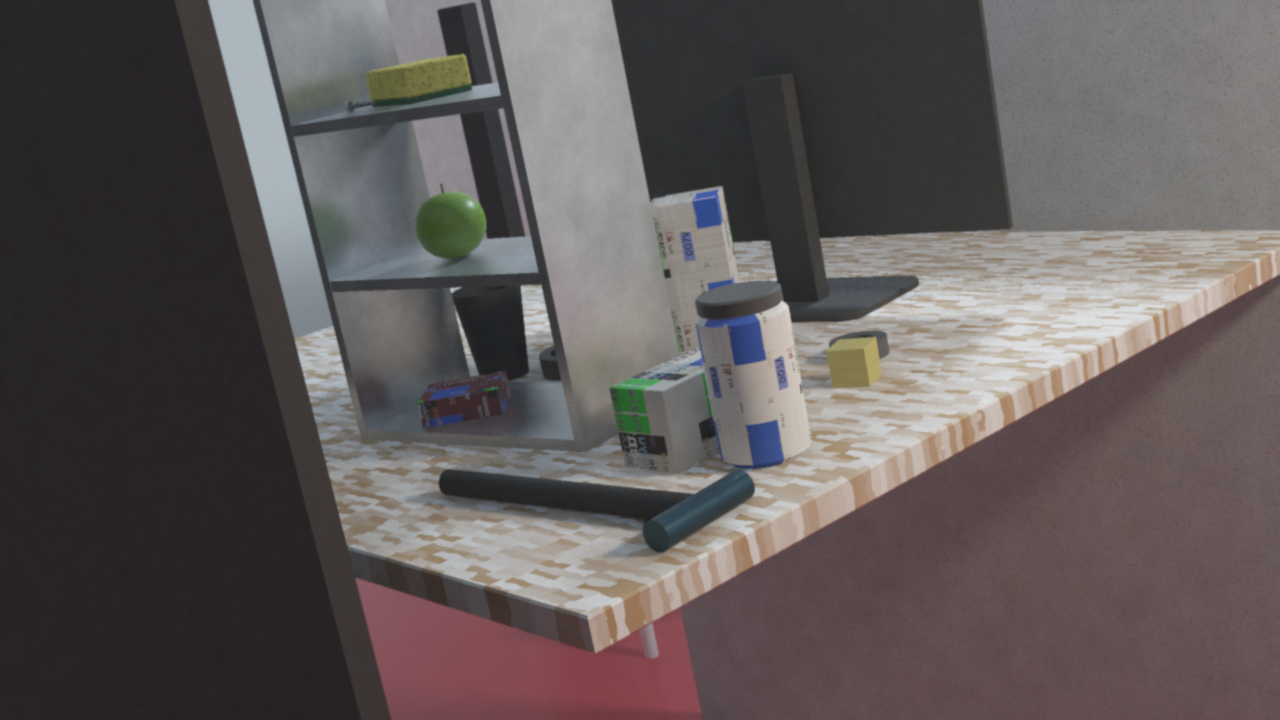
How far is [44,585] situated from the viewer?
4.532 feet

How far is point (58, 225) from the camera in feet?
3.59

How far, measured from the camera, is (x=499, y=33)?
138.8 cm

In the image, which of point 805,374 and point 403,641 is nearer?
point 805,374

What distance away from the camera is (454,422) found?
163.3cm

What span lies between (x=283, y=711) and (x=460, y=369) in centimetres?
76.3

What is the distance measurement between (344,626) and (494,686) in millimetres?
2370

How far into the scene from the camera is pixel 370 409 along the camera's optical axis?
66.19 inches

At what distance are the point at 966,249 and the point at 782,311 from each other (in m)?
0.78

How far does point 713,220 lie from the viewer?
1.56m

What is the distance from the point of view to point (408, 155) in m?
1.72

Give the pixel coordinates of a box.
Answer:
[665,416]

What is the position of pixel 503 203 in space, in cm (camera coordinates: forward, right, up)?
(417.3, -36.7, 42.0)

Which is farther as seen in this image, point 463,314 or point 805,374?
point 463,314

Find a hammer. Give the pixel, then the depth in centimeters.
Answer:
(611, 500), 127.4 centimeters

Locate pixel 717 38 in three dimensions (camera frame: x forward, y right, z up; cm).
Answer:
(186.4, 9.3, 38.6)

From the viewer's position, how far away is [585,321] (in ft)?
4.86

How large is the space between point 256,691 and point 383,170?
2.465 ft

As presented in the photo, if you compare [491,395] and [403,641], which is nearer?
[491,395]
